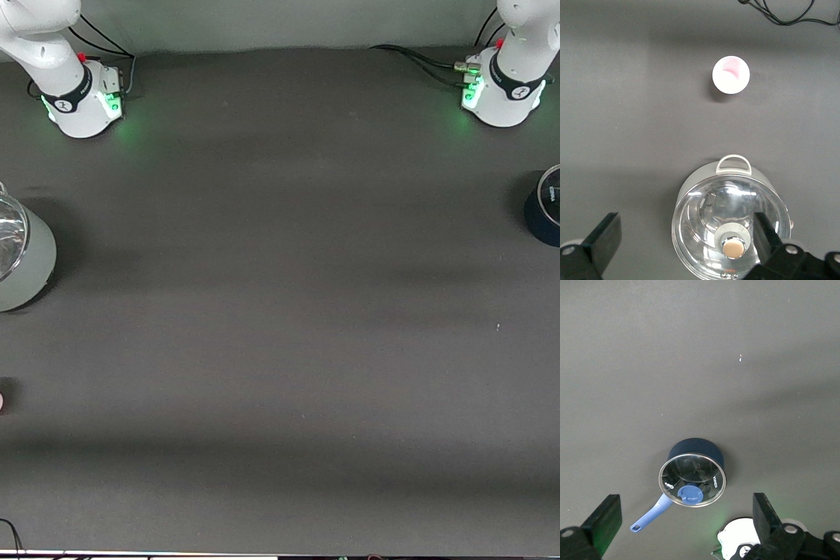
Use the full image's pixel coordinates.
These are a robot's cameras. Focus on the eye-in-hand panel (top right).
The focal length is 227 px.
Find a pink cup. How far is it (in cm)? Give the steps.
Location: (731, 75)
Opposite edges: (711, 75), (749, 75)
Apparent size = 749 − 711 = 38 px
Real size ≈ 8.0 cm
Distance = focal length × real size ÷ apparent size = 227 × 8.0 ÷ 38 = 47.8 cm
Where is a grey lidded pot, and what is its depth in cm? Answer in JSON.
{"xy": [733, 227], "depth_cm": 41.2}
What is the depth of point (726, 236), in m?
0.41
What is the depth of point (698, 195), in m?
0.52
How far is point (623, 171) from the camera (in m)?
0.58
